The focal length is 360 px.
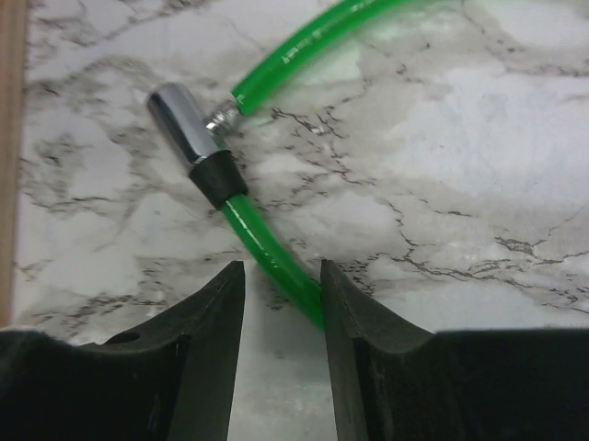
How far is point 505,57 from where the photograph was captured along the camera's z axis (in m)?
0.149

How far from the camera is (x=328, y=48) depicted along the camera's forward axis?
0.539 feet

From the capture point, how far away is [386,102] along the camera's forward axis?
6.21 inches

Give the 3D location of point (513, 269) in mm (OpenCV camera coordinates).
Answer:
(87, 19, 143)

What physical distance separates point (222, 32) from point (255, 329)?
144 mm

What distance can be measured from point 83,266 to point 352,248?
13.7 cm

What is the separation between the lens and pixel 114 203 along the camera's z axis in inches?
7.19

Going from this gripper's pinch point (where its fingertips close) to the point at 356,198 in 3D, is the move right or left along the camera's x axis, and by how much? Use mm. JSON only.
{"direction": "right", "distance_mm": 32}

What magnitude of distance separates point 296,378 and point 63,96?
0.190m

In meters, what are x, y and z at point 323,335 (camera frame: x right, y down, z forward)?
(0.012, 0.049, 0.157)

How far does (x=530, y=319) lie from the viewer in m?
0.141

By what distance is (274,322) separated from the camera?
0.531 ft

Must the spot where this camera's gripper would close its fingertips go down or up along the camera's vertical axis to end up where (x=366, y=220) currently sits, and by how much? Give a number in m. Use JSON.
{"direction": "up", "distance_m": 0.020}

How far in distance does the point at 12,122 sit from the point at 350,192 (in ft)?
0.606

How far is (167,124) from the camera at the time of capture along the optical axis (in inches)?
6.23

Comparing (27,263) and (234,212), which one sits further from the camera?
(27,263)

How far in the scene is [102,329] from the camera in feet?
0.589

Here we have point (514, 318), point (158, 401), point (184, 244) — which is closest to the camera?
point (158, 401)

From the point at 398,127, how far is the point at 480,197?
45 mm

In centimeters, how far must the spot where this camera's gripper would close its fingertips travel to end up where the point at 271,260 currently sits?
0.6

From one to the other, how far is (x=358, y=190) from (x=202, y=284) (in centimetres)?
8.4

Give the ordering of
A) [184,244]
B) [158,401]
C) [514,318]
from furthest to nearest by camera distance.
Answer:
[184,244] > [514,318] > [158,401]

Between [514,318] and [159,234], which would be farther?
[159,234]

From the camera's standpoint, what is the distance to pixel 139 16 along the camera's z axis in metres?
0.187

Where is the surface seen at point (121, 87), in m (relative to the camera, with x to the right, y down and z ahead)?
(-0.092, -0.070, 0.186)

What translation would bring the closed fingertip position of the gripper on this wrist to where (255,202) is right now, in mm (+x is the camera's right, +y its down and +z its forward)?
(-13, -29, 18)

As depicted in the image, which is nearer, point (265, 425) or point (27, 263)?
point (265, 425)
